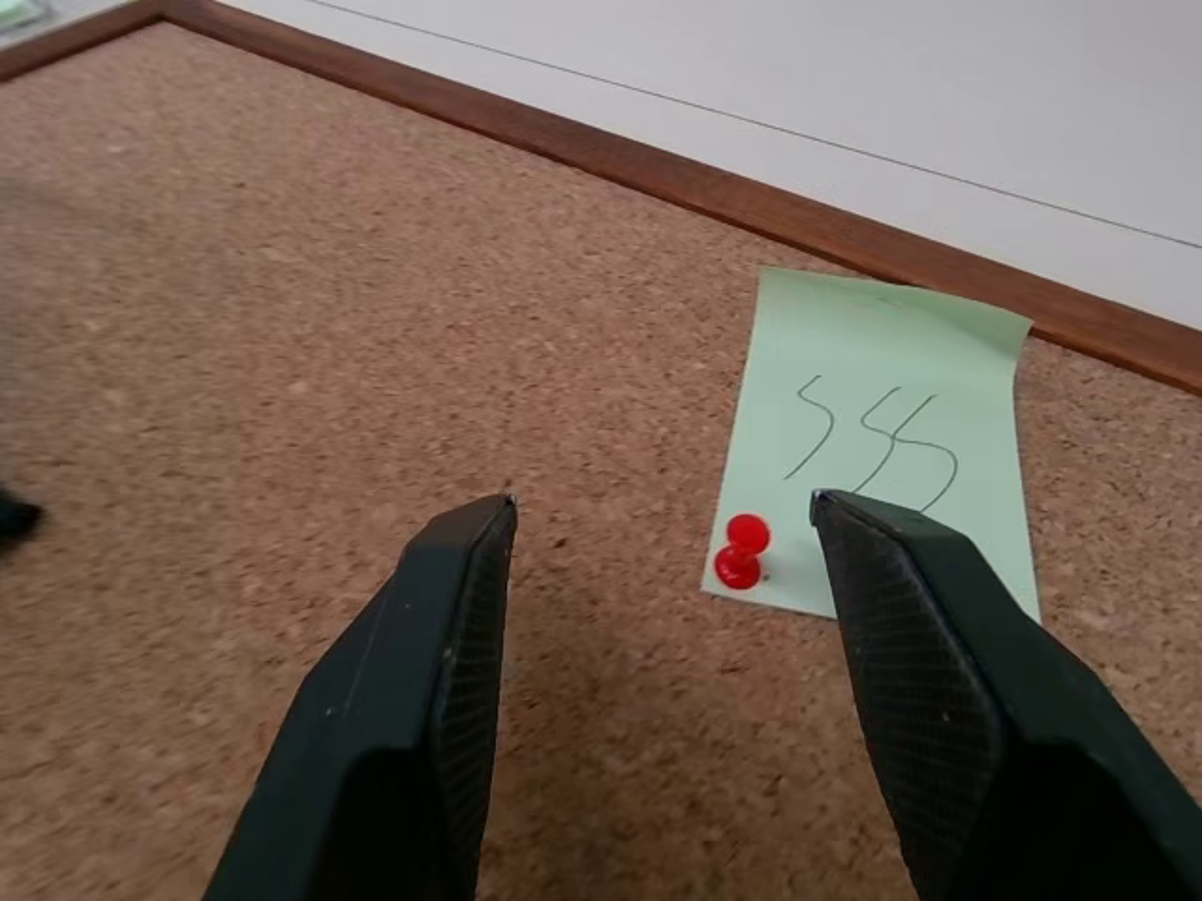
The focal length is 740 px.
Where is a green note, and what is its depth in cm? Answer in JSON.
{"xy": [883, 442], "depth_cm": 13.5}
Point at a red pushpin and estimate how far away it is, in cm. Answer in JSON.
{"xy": [742, 549], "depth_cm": 10.9}
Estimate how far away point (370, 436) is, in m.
0.14
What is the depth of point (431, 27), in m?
0.29
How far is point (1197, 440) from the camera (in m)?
0.14
